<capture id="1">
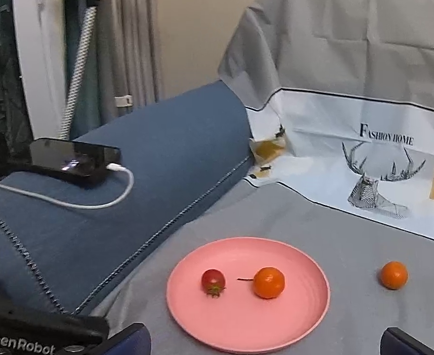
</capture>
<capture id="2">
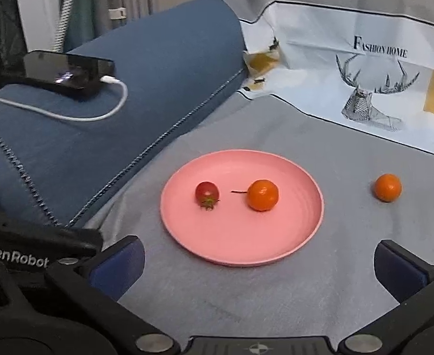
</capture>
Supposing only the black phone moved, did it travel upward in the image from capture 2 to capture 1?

No.

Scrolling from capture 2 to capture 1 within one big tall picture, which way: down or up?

Up.

